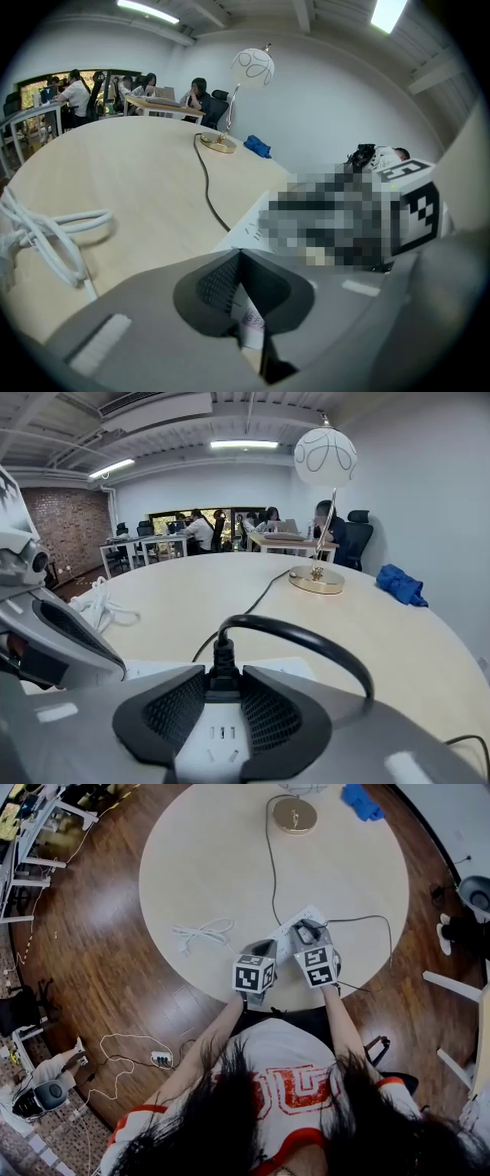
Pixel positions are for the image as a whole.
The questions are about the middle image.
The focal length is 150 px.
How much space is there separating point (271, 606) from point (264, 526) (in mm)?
2162

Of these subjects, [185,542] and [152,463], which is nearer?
[185,542]

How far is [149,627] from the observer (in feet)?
0.658

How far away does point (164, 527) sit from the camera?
2.093 metres

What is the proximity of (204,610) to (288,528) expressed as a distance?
1573mm

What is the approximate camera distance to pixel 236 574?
0.431 m

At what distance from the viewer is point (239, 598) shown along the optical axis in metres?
0.304

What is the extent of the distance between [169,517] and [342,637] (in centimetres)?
409.9

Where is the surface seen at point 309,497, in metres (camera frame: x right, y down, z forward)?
(1.245, -1.725, 2.613)

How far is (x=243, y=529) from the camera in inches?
125.16

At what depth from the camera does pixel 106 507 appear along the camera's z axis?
9.596 feet

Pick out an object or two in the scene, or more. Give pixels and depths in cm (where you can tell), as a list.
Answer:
- black plug (221, 663): 10.1 cm
- cord (307, 638)
- white power strip (214, 736)

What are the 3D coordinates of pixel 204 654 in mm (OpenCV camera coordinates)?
(-48, 79, 166)

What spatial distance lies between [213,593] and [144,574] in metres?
0.275

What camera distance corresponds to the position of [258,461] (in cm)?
262.2

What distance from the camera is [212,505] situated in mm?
3210

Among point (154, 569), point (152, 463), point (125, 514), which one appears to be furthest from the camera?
point (125, 514)
